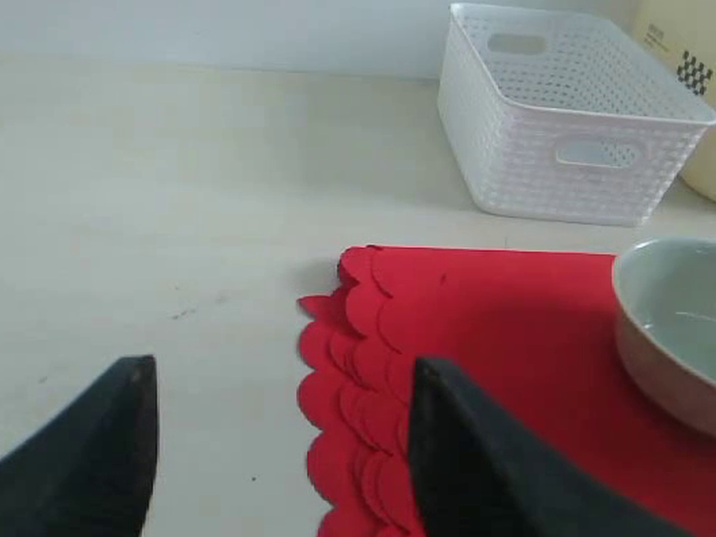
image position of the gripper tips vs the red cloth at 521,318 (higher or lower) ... lower
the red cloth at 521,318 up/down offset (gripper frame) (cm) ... down 11.4
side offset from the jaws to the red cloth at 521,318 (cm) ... right 13.7
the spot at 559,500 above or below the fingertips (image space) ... below
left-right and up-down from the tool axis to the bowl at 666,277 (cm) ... right 21.6, down 8.9
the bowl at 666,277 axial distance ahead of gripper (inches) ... 9.7
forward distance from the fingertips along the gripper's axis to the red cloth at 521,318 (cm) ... 24.5
